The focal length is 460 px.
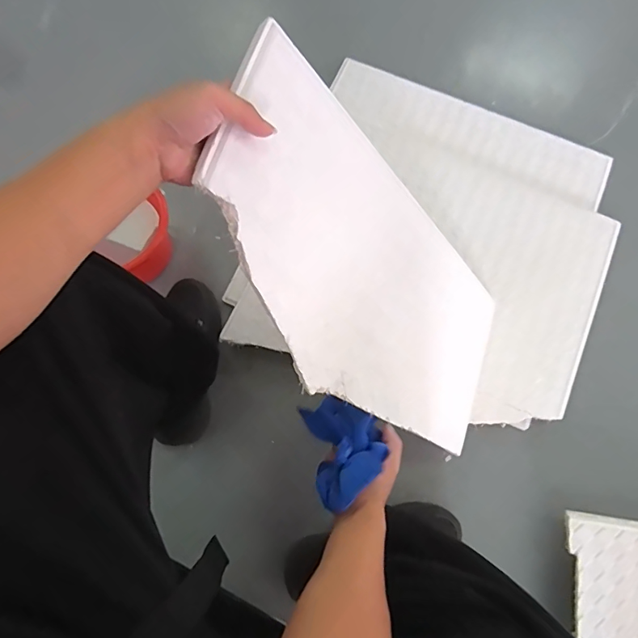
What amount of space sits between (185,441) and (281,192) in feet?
1.671

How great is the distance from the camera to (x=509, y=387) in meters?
0.784

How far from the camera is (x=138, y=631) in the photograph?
0.346 m

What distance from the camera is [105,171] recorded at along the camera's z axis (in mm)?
335

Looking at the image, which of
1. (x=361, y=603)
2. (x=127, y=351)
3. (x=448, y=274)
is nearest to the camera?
(x=361, y=603)

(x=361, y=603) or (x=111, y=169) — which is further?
(x=361, y=603)

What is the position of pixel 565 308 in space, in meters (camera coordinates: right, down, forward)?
(0.437, -0.018, 0.807)

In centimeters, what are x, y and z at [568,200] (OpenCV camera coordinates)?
(49.0, -23.1, 89.4)

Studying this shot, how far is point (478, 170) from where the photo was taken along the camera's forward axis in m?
0.895

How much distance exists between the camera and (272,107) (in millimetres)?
405

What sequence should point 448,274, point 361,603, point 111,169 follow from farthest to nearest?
point 448,274 → point 361,603 → point 111,169

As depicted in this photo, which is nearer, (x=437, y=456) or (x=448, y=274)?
(x=448, y=274)

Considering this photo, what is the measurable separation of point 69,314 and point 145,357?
101mm

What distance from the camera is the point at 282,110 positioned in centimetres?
41.2

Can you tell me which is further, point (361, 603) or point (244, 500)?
point (244, 500)

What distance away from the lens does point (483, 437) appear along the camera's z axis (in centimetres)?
76.5

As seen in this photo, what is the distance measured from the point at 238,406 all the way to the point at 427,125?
658 millimetres

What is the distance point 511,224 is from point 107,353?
2.412 feet

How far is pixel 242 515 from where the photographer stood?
28.76 inches

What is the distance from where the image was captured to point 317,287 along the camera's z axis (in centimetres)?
46.0

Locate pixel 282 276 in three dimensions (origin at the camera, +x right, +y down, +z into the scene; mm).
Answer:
(-34, -39, 427)

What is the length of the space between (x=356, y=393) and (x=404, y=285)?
0.479 feet

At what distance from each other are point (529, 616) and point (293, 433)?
0.442 meters
